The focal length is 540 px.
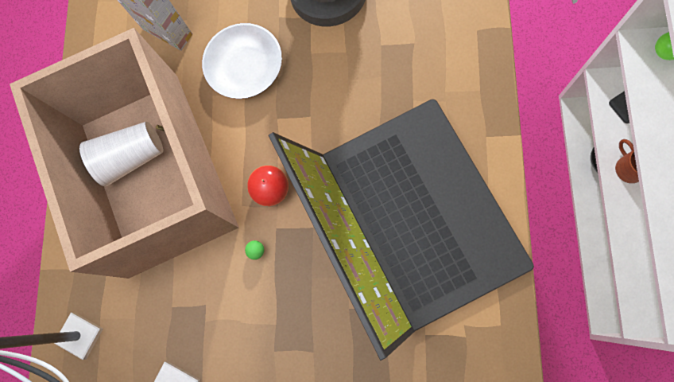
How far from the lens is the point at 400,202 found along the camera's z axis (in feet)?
2.818

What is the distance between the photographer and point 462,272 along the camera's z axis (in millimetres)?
828

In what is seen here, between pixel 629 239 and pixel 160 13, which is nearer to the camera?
pixel 160 13

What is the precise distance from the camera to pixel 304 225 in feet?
2.879

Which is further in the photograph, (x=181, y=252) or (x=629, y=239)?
(x=629, y=239)

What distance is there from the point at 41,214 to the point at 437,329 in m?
1.428

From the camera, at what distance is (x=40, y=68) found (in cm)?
183.5

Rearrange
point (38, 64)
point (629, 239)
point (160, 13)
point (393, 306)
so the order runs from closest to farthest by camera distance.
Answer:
1. point (393, 306)
2. point (160, 13)
3. point (629, 239)
4. point (38, 64)

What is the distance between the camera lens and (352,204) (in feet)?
2.840

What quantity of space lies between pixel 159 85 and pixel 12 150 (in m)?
1.289

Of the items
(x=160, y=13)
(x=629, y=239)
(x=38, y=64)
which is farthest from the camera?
(x=38, y=64)

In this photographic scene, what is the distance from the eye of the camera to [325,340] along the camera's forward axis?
32.92 inches

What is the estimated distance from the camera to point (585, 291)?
59.89 inches

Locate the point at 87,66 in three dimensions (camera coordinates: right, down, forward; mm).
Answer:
(-374, -187, 805)

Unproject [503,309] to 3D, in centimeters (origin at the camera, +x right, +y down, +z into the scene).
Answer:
(25.6, 18.3, 82.3)

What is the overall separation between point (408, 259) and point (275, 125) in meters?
0.319

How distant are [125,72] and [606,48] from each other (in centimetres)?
112.2

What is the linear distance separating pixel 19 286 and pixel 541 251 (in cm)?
160.0

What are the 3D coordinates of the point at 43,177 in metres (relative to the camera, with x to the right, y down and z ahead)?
(-0.412, -0.019, 0.751)

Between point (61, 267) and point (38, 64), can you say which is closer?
point (61, 267)

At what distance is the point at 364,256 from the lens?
78.2cm

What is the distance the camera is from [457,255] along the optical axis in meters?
0.834

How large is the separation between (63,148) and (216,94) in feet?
0.857
